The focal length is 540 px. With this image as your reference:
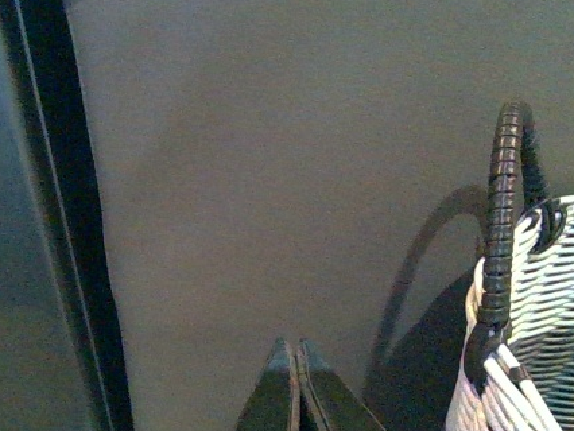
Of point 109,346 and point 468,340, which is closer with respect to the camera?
point 468,340

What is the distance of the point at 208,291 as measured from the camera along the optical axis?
42.2 cm

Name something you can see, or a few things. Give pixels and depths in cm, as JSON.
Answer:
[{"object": "white woven basket", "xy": [570, 360], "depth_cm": 46.4}, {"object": "beige panel", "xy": [287, 146], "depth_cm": 36.3}]

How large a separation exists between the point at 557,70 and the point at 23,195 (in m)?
0.353

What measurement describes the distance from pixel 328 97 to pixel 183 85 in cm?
9.2

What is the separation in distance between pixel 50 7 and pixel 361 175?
0.230 metres

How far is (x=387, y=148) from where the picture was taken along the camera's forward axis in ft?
1.204

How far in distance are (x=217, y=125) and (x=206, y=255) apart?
0.104 metres

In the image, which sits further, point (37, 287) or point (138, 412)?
point (138, 412)

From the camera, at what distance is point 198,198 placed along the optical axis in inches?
14.96

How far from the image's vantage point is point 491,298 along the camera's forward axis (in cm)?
23.3

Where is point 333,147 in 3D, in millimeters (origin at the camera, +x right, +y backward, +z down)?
(30, -365, -45)

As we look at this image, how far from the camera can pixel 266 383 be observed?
8.4cm

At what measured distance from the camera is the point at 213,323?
439mm

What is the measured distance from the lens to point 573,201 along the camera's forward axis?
0.359m

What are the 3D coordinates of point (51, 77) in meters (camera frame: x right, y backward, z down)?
(-0.154, -0.340, -0.091)

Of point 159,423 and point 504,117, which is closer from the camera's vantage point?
point 504,117

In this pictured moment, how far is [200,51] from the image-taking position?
0.329 metres
